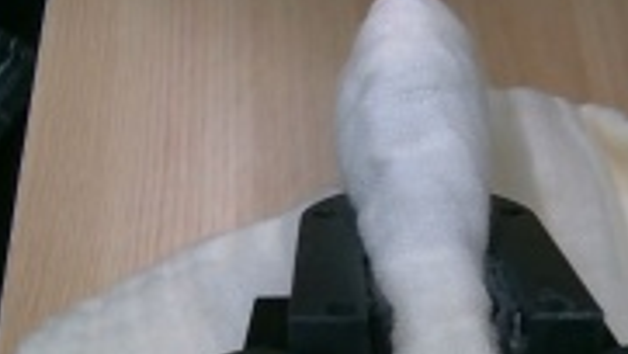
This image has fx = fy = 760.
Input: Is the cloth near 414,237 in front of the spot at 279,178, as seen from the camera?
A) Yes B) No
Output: A
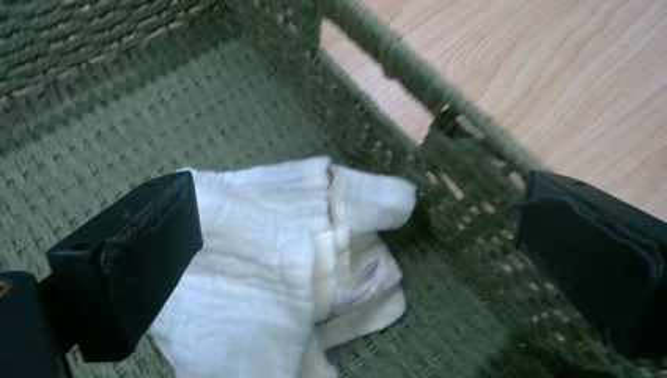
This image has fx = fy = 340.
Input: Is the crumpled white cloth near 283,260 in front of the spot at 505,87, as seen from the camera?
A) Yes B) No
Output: A
